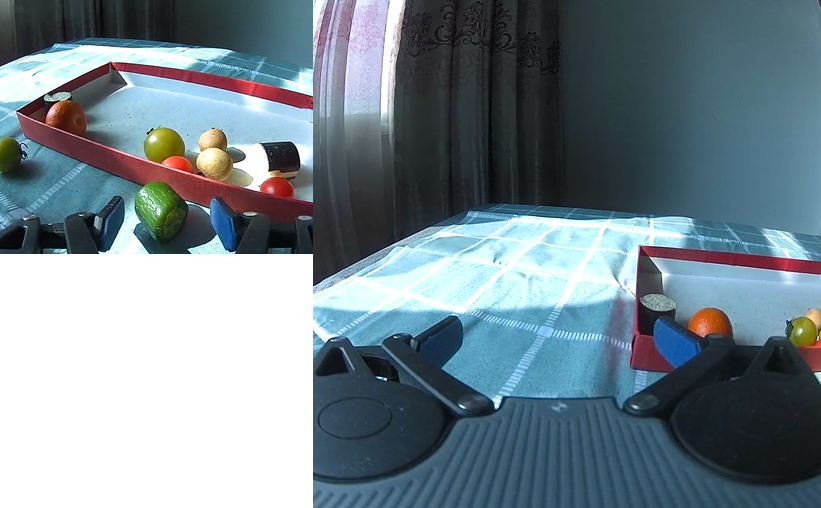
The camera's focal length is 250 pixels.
What's the depth to the green cucumber chunk at (161, 209)? Give it in cm.
approximately 14.7 cm
How do the red tray at (116, 154) and pixel (146, 244) compare, which is closer to the camera?
pixel (146, 244)
Give me the direct distance from the green cucumber chunk at (161, 209) to the red tray at (116, 154). Give it in cm.
approximately 6.2 cm
Guess how far the green tomato at (164, 144) is from the lens. Give it in cm.
approximately 20.7 cm
hey which is further back, pixel (39, 111) or pixel (73, 121)
pixel (39, 111)
